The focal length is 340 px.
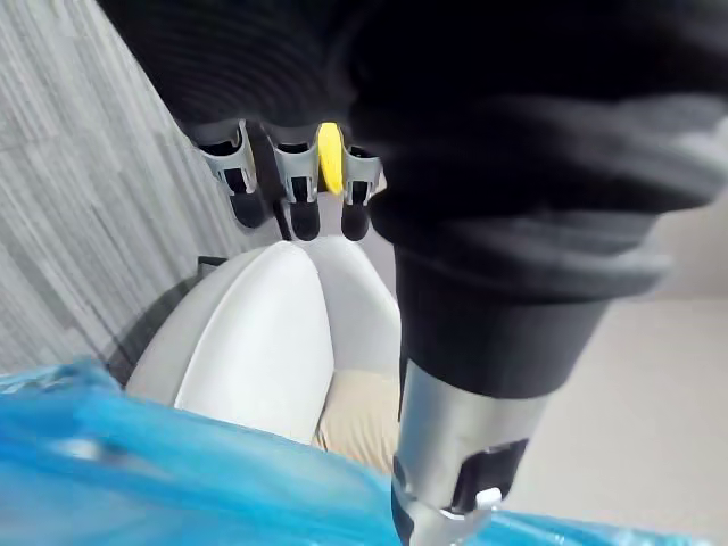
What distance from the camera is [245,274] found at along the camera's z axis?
0.740 metres

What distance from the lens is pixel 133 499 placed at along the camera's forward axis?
13.7 centimetres

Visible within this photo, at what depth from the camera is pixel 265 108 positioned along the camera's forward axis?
71 millimetres

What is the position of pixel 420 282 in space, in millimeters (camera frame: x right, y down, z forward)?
(9, 0, 63)

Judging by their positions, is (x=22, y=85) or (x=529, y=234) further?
(x=22, y=85)

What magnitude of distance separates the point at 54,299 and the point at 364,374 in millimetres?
721

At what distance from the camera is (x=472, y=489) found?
0.084 metres

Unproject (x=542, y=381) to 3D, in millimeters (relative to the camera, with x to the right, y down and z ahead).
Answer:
(33, 19, 67)

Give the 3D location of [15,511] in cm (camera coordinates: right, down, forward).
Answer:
(-13.2, 8.4, 12.4)

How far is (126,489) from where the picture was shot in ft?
0.456

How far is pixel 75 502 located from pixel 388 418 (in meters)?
0.795

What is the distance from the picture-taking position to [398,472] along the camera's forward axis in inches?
3.72

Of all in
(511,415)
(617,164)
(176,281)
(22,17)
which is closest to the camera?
(617,164)

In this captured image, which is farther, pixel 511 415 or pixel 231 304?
pixel 231 304

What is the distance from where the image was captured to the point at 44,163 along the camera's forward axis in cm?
63.0

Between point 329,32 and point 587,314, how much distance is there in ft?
0.202

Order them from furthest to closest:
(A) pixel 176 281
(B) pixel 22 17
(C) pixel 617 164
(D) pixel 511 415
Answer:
(A) pixel 176 281
(B) pixel 22 17
(D) pixel 511 415
(C) pixel 617 164

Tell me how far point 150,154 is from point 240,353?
2.035 feet

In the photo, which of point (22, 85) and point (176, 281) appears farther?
point (176, 281)

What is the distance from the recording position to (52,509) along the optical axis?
0.127 metres

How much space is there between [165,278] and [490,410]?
982mm

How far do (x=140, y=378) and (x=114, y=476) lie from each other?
1.733 ft

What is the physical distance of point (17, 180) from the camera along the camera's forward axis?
0.586 meters
